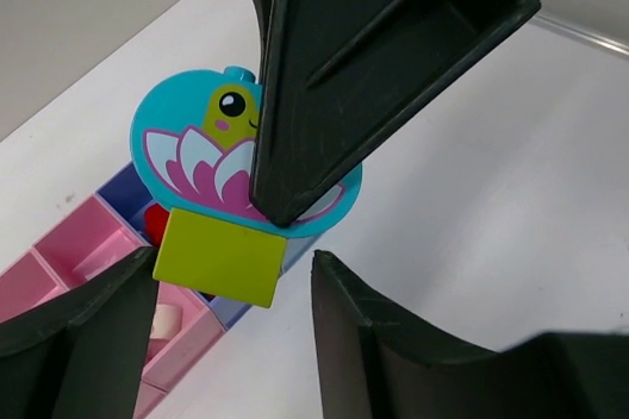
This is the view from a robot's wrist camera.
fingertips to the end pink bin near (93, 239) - 14 inches
